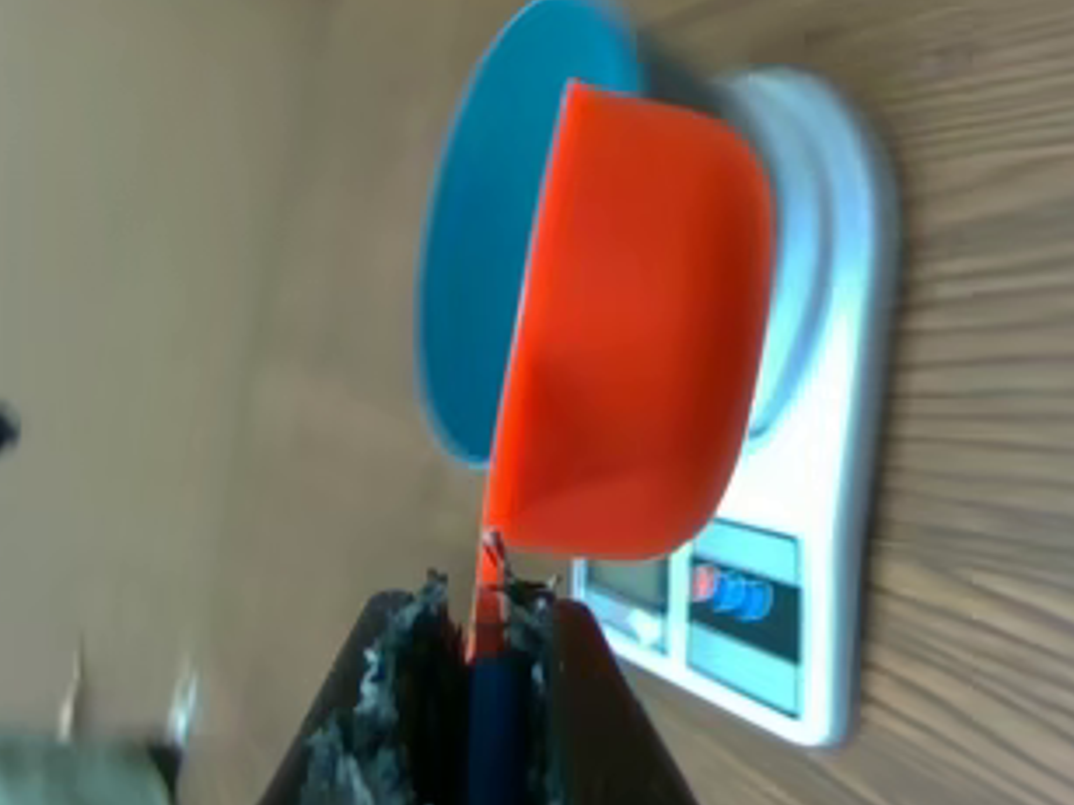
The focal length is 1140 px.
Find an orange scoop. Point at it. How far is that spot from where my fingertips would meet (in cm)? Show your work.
Where the fingertips would meet: pixel (513, 657), depth ≈ 9.5 cm
Orange scoop: pixel (620, 421), depth ≈ 12.7 cm
Ahead = object depth - fingertip depth = 12.7 - 9.5 = 3.2 cm
Right of the fingertips ≈ 1.2 cm
Down from the fingertips ≈ -1.5 cm
Straight-line distance = sqrt(ahead^2 + right^2 + down^2) = sqrt(3.2^2 + 1.2^2 + (-1.5)^2) = 3.7 cm
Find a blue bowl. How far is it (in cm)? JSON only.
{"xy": [568, 40], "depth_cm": 41.9}
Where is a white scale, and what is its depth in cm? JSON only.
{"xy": [729, 614], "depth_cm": 37.7}
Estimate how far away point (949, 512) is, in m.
0.327
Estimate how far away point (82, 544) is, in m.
1.053
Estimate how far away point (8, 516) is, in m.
1.023
